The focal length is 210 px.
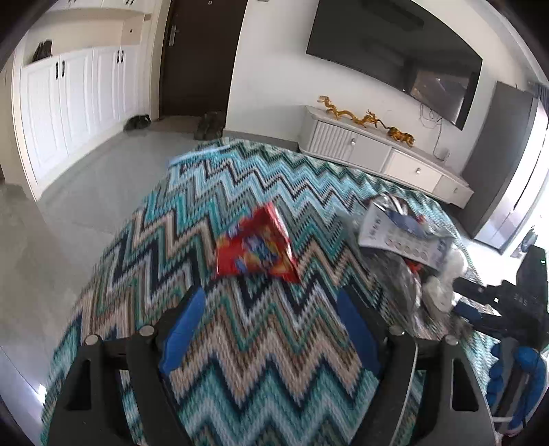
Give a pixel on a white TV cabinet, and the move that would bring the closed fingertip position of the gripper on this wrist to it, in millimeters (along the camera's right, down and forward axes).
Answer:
[377,157], offset (765, -565, 1183)

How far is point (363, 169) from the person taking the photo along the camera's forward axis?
4.566 feet

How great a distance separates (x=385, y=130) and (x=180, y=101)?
6.839 ft

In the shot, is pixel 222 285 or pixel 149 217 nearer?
pixel 222 285

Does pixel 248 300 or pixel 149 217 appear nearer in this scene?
pixel 248 300

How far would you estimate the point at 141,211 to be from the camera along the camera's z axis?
0.216m

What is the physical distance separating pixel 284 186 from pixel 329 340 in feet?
0.739

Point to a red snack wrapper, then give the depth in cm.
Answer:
(255, 248), 18.4 cm

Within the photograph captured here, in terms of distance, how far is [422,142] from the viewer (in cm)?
141.6

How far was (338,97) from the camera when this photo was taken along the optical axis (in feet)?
4.166

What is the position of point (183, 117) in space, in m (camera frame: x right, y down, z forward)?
(-0.989, -1.286, 1.975)

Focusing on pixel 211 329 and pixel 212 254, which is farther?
pixel 212 254

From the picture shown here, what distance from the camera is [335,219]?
0.282 metres

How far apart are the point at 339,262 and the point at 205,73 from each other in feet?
7.597

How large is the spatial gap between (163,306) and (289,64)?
5.261 ft

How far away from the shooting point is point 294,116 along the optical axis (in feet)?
4.655

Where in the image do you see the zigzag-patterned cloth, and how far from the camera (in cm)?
[257, 360], 13.8 cm

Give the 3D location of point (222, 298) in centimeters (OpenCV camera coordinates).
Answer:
(-4.2, 5.7, 17.0)

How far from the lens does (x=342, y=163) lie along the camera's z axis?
137.4 cm

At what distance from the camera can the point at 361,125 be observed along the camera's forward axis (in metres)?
1.280
